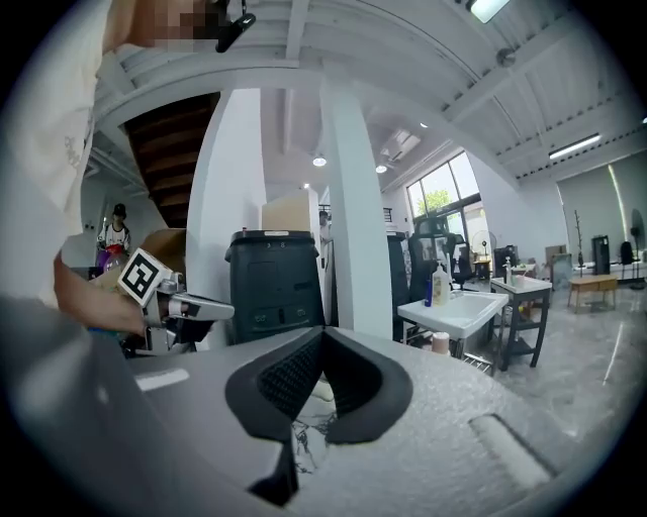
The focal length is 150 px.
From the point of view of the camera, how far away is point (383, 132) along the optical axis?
4.125 meters

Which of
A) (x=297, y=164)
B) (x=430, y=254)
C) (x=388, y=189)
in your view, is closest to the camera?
(x=430, y=254)

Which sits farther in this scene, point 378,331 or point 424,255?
point 424,255

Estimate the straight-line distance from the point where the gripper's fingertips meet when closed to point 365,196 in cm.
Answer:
70.7

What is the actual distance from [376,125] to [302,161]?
9.589 ft

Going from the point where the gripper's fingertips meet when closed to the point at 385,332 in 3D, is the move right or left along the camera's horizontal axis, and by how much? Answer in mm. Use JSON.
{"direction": "right", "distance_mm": 307}

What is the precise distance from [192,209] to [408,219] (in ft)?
22.828

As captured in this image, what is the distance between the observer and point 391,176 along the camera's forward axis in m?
5.840

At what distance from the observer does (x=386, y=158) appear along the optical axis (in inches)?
201.80

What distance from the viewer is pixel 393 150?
14.861 ft

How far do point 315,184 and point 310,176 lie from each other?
37.7 centimetres

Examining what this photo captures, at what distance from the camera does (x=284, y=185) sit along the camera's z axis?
5623 millimetres

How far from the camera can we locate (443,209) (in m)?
4.550

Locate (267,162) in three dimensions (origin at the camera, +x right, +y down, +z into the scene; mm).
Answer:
(-2072, -3498, 5012)

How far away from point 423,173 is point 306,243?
255.47 inches

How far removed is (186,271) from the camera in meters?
0.670

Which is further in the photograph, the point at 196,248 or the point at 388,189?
the point at 388,189

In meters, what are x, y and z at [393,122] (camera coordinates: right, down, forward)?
(2.213, -4.175, 3.643)

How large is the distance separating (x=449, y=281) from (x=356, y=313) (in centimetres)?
78.9

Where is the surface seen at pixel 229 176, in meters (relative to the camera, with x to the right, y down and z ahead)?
(-0.804, -0.689, 1.119)

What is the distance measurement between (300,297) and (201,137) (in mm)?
1938

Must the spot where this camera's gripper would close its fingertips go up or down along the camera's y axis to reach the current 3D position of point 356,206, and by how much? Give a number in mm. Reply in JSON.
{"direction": "up", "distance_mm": 279}

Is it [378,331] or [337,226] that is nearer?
[378,331]

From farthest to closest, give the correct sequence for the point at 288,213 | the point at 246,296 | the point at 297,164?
the point at 297,164, the point at 288,213, the point at 246,296

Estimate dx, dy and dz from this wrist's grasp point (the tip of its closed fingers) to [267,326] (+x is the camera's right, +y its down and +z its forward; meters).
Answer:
(-0.297, 0.336, 0.662)

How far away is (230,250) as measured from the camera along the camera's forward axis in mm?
802

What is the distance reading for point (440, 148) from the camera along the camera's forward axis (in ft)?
12.168
